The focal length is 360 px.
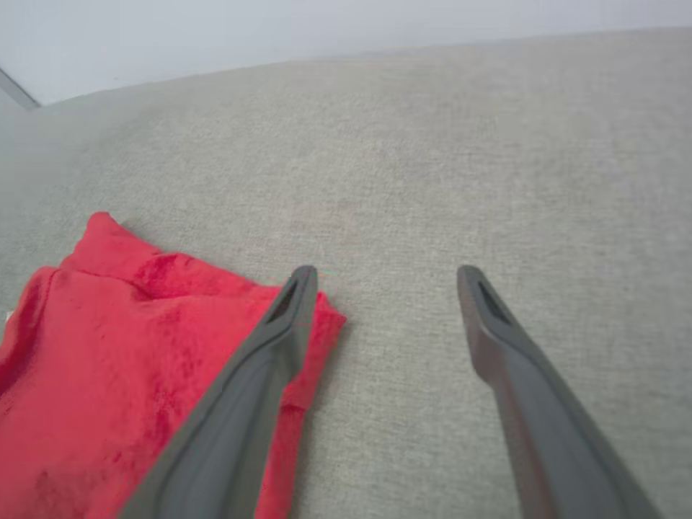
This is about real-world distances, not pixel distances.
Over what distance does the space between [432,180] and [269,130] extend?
0.536 feet

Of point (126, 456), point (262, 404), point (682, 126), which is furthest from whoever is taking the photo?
point (682, 126)

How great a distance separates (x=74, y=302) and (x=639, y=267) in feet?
1.019

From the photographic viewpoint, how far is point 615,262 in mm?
166

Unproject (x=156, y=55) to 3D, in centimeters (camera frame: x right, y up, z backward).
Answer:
(-34.9, 37.8, -66.9)

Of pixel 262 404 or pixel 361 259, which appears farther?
pixel 361 259

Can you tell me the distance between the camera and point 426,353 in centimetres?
17.0

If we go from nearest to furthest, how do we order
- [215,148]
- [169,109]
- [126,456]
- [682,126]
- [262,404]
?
1. [262,404]
2. [126,456]
3. [682,126]
4. [215,148]
5. [169,109]

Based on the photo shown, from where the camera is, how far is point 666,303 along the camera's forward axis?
14.9cm

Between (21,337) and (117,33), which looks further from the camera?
(117,33)

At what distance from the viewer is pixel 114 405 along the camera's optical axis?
17.7cm

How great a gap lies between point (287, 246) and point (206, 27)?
559mm

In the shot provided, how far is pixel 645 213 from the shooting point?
17.5 centimetres

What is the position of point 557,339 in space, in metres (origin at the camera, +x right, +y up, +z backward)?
(0.099, -0.038, -0.156)

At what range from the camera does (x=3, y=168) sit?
442mm

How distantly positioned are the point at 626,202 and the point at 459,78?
176 mm

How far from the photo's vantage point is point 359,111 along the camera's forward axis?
11.66 inches

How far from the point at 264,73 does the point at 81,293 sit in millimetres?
304

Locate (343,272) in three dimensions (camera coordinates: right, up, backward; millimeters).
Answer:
(-1, -7, -207)

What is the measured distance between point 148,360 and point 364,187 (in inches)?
6.25

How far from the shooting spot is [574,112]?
9.05 inches

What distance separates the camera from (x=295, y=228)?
0.237 metres

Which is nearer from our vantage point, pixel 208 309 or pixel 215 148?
pixel 208 309
